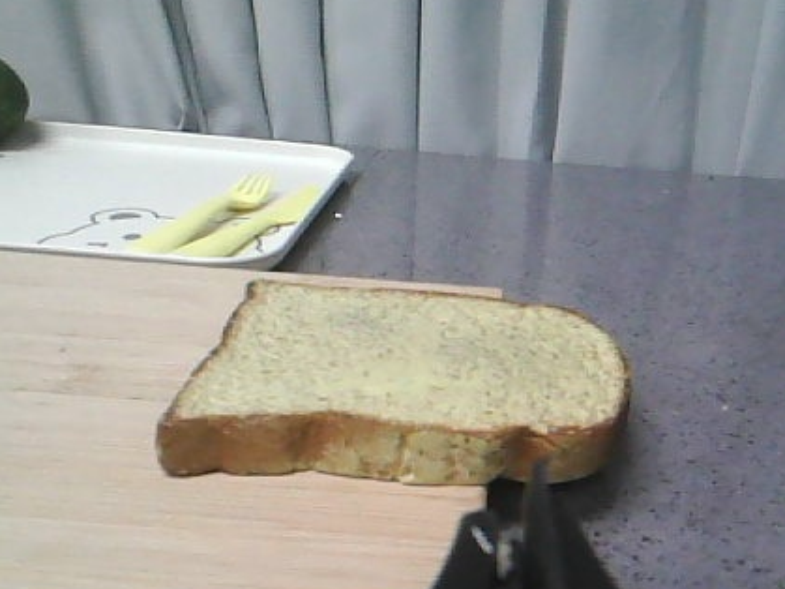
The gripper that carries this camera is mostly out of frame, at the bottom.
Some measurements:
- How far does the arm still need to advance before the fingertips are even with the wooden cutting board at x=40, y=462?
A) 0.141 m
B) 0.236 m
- A) 0.141 m
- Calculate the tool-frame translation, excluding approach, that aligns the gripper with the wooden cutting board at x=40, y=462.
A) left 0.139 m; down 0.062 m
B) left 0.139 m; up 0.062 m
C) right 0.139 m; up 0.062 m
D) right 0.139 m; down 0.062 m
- A) left 0.139 m; down 0.062 m
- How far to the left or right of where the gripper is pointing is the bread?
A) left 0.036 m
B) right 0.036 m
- A) left 0.036 m
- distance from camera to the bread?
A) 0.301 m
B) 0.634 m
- A) 0.301 m
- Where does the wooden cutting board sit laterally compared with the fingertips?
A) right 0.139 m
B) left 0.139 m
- B) left 0.139 m
